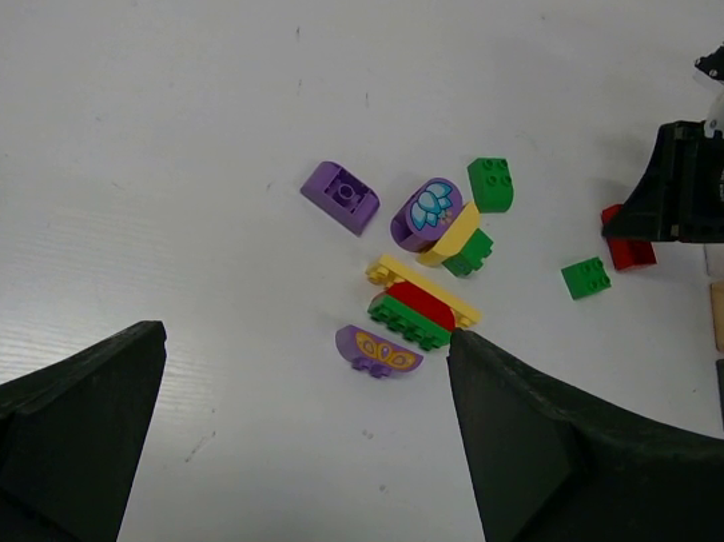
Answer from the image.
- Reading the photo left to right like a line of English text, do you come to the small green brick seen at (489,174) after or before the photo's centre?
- after
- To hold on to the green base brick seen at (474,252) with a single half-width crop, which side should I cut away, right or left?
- left
